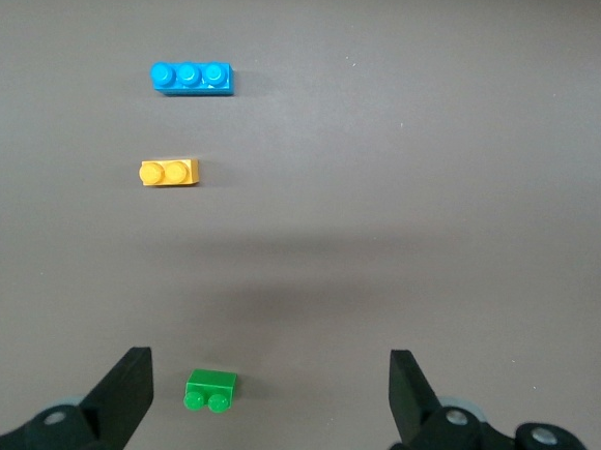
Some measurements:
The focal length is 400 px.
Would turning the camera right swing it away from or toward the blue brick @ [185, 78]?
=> Away from.
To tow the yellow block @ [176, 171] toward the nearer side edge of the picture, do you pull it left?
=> Yes.
